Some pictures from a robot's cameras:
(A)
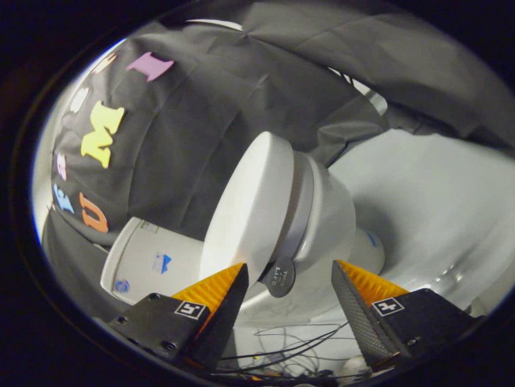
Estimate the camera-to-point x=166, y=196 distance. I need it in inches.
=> 38.6
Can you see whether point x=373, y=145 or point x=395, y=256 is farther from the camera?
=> point x=373, y=145
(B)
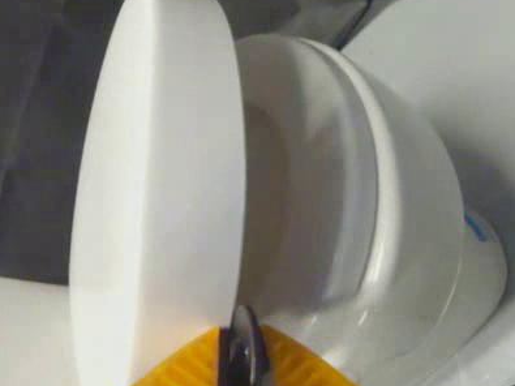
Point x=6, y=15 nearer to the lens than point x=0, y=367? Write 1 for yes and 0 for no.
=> 0
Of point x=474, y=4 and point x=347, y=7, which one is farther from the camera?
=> point x=347, y=7
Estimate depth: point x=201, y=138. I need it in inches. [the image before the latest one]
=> 34.0
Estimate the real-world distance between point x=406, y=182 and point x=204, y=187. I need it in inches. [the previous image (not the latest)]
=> 40.2
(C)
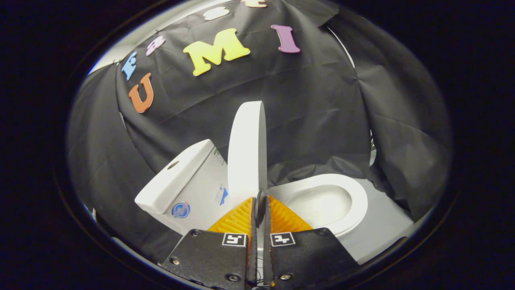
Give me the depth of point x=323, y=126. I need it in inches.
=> 36.7
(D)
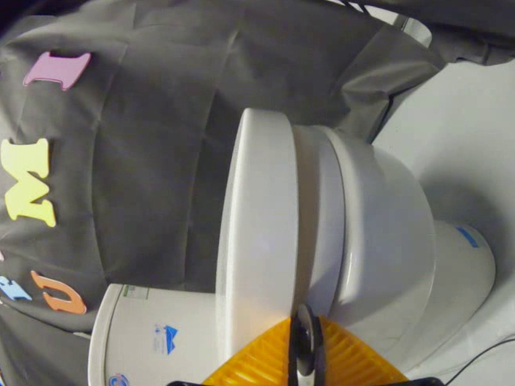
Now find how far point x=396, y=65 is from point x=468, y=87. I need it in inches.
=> 11.4
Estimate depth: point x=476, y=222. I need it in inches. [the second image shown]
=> 20.1
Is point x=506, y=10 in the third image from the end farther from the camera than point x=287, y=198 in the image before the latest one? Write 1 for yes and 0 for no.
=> 1
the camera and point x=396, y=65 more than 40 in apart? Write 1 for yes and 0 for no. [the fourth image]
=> 0
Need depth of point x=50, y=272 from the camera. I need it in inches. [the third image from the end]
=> 44.0
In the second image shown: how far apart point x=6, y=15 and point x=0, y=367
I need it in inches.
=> 29.3
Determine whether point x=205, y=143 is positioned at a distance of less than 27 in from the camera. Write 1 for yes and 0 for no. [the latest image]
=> 0
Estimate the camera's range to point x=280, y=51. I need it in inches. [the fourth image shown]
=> 29.1
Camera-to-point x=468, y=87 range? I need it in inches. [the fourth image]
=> 17.2
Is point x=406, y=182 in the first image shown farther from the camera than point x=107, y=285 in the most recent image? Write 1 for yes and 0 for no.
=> 0
